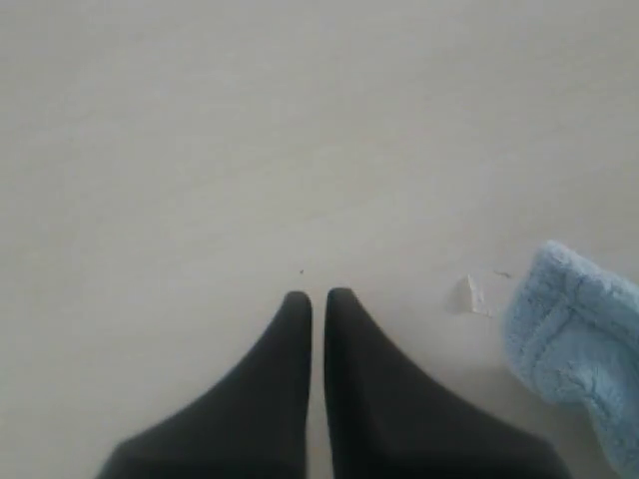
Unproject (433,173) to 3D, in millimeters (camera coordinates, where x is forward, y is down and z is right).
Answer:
(225, -20, 53)

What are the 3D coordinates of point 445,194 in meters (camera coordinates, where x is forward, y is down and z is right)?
(0.221, -0.010, 0.058)

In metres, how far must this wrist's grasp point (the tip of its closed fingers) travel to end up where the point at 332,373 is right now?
0.020

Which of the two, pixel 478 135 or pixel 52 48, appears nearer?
pixel 478 135

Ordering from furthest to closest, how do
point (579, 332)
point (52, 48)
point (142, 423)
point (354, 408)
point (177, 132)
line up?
point (52, 48) → point (177, 132) → point (142, 423) → point (579, 332) → point (354, 408)

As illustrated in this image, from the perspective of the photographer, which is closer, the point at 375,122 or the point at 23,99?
the point at 375,122

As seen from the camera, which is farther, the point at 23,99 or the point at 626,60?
the point at 23,99

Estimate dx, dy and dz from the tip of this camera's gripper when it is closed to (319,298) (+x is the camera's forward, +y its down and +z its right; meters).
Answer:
(0.096, 0.004, -0.001)

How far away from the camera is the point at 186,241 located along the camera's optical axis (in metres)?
0.236

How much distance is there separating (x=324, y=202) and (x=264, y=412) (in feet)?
0.554

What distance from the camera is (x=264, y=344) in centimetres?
8.8

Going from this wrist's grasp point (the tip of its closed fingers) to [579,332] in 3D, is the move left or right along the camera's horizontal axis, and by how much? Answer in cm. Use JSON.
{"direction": "right", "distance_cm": 8.7}

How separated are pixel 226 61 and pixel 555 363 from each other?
0.212 metres

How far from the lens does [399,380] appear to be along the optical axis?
76mm

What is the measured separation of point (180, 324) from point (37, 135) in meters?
0.143

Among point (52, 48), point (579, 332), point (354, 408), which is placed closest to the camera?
point (354, 408)

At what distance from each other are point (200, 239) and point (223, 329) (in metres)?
0.045

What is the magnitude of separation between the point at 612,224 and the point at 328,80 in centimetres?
14.4

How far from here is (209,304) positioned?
224 millimetres

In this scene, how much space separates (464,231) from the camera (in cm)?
21.4

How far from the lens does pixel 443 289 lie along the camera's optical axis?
0.208 m

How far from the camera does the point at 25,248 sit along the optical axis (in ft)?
0.835

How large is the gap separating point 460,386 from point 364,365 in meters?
0.131

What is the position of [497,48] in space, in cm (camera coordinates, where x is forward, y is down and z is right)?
(23.9, -8.1, 8.7)

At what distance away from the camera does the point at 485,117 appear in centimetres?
22.9

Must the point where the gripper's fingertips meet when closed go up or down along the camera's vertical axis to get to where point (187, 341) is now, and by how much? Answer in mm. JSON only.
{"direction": "down", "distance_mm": 24}

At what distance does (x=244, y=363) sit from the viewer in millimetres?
82
